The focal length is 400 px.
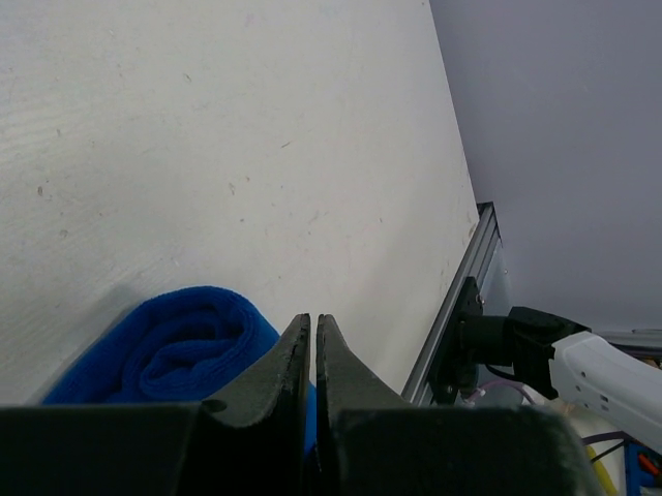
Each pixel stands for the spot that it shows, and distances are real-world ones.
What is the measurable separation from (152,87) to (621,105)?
2.045 ft

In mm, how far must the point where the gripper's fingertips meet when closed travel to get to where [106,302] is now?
102

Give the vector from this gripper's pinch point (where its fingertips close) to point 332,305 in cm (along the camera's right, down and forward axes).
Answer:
(0.4, 1.9, 17.5)

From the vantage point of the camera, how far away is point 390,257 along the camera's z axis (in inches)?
16.18

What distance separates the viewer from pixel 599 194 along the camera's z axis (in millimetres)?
641

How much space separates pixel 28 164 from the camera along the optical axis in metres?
0.160

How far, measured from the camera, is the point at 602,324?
29.81 inches

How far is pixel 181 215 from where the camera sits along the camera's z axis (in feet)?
0.708

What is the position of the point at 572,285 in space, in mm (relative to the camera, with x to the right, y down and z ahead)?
(437, 64, 745)

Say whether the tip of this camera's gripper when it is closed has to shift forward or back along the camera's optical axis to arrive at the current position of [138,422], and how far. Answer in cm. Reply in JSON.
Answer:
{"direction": "back", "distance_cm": 11.6}

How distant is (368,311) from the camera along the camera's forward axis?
369mm

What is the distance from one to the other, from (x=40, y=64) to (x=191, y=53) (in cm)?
8.2

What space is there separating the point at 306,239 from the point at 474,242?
1.370 ft

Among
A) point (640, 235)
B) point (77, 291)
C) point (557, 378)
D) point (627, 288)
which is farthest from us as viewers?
point (627, 288)

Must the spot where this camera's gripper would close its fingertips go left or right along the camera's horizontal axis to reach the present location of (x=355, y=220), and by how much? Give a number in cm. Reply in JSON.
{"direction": "right", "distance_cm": 2.4}

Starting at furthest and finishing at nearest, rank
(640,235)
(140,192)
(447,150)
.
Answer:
(640,235) → (447,150) → (140,192)

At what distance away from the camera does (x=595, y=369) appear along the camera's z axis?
1.260 feet

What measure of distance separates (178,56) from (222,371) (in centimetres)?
17.4

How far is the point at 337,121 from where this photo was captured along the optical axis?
1.131 feet

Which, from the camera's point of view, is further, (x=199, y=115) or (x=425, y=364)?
(x=425, y=364)

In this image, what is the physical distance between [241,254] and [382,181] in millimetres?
201

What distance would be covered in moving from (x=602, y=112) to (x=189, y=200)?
611mm

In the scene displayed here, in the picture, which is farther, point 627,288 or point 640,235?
point 627,288

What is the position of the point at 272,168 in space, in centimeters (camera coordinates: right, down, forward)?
(-4.5, -5.6, 27.6)

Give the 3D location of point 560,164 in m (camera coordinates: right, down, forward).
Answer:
(0.357, -0.139, 0.642)

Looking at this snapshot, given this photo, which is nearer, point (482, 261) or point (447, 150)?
point (447, 150)

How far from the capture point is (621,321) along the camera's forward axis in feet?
2.408
